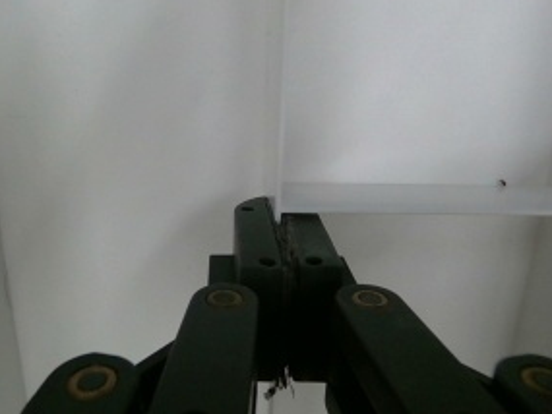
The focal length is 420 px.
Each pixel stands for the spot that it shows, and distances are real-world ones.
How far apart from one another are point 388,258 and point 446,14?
0.330 feet

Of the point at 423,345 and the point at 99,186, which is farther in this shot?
the point at 99,186

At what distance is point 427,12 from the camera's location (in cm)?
16.8

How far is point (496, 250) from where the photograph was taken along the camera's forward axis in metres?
0.20

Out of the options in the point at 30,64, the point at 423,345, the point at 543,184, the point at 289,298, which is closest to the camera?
the point at 423,345

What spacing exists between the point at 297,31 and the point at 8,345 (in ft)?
0.59

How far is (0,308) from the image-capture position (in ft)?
0.55

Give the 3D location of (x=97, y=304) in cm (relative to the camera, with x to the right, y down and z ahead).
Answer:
(-8.0, 4.4, 18.1)

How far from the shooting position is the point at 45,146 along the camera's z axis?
0.16m

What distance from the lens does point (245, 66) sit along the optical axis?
0.542 ft

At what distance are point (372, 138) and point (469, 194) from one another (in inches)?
1.67

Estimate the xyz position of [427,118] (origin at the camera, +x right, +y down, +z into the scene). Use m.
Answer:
(0.061, -0.036, 0.178)

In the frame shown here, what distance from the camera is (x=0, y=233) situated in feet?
0.56

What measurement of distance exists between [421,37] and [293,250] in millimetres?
119

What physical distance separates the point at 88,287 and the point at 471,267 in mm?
172

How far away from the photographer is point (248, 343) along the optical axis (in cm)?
6.2

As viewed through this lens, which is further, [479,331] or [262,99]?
[479,331]

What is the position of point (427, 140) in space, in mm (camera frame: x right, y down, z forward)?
(62, -28, 180)

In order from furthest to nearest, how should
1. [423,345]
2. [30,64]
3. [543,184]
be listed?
1. [543,184]
2. [30,64]
3. [423,345]

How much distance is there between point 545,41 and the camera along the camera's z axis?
0.578ft

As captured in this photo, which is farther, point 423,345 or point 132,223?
point 132,223

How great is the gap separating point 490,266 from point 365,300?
14.5 cm

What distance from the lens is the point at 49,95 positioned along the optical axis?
0.526 feet
